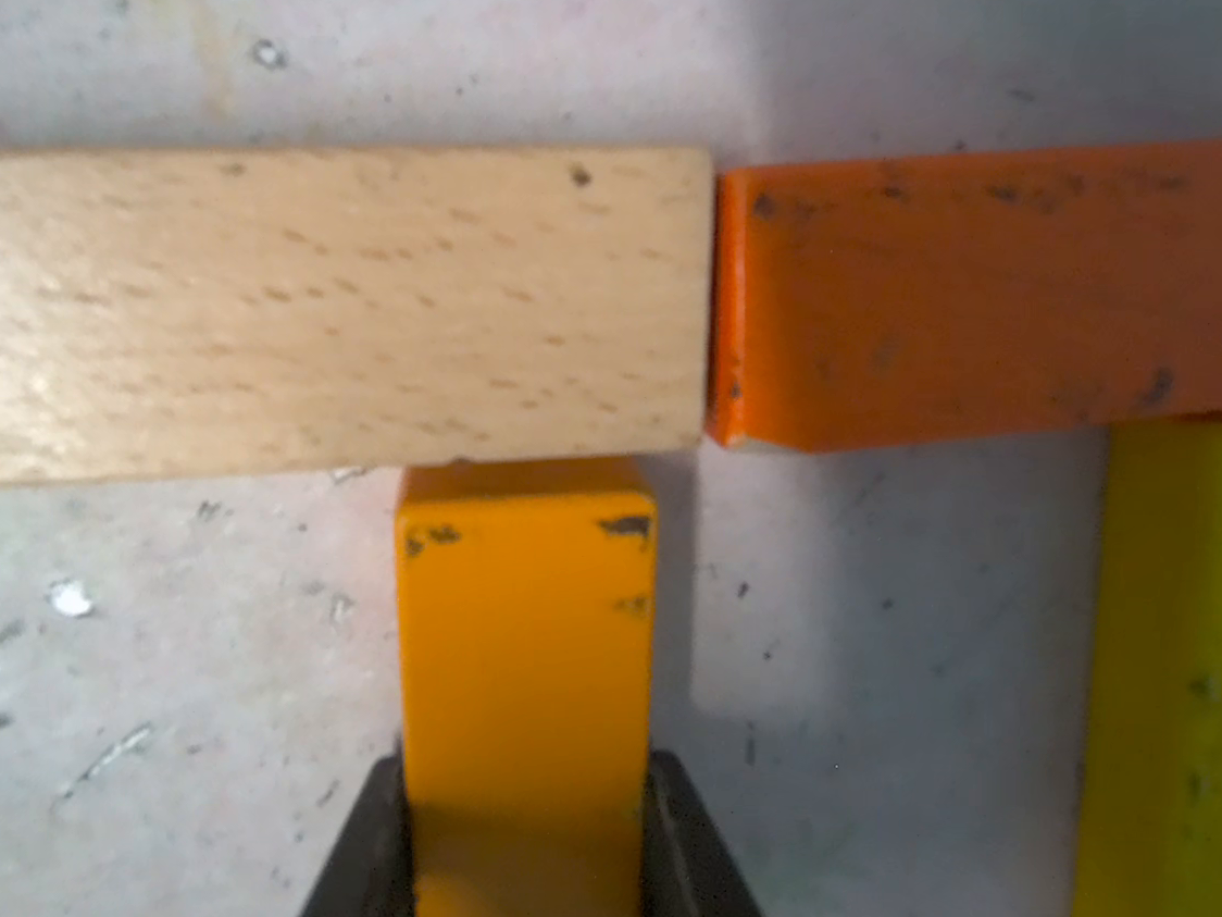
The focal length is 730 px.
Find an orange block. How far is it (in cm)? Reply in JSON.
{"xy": [945, 297], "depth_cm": 7.9}
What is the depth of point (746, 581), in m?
0.10
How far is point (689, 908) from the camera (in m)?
0.07
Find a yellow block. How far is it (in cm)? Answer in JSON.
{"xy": [524, 542], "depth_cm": 7.6}
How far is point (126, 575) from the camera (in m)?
0.09
